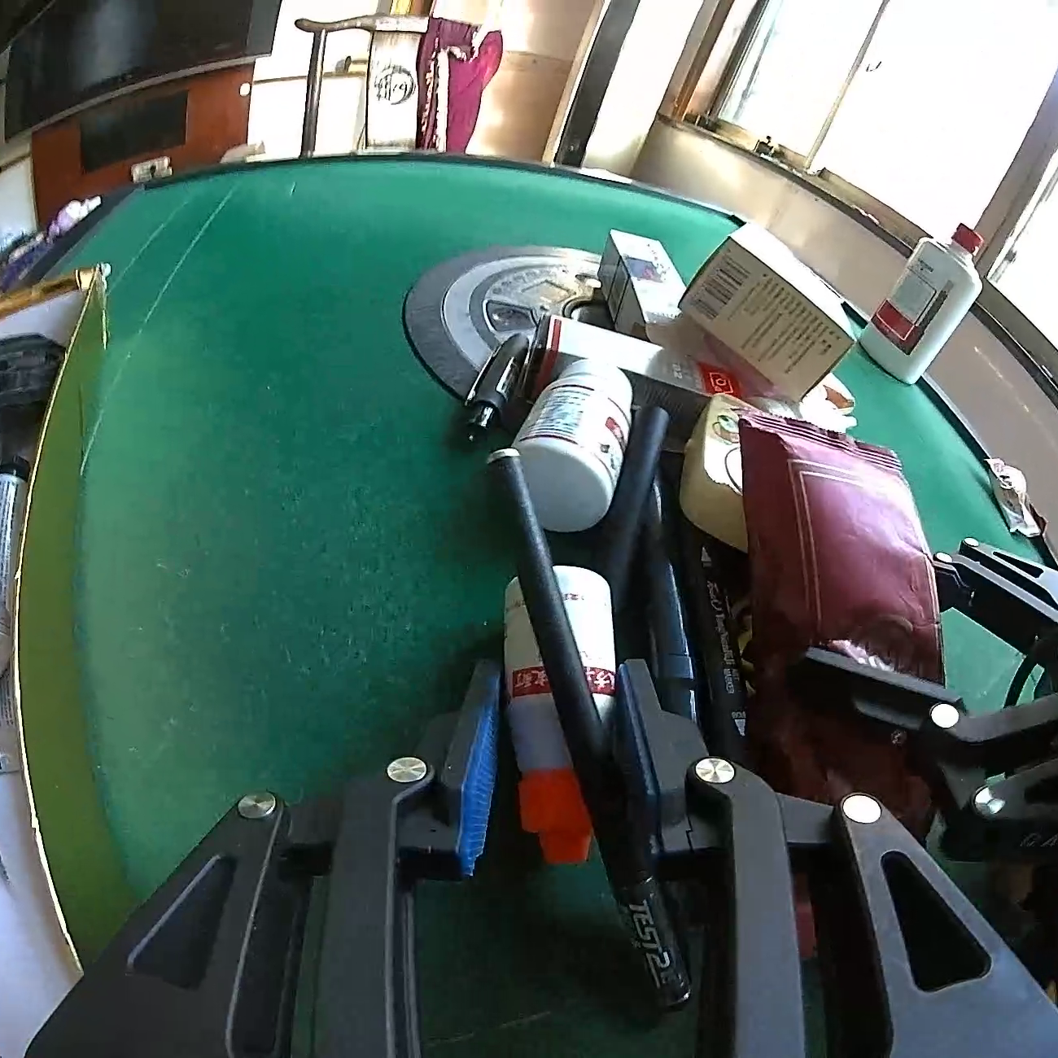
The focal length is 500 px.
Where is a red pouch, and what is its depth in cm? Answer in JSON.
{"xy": [844, 578], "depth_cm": 12.2}
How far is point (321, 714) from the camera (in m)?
0.107
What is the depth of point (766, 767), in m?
0.117
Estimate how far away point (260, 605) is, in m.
0.117
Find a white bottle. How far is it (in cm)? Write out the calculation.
Position in the image: (573, 439)
Edge pixels: (517, 433), (622, 458)
Size in pixels = √((622 - 517)² + (458 - 433)²) = 108 px
Real size ≈ 3.1 cm
Depth = focal length · real size / size in pixels = 500 · 3.1 / 108 = 14.4 cm
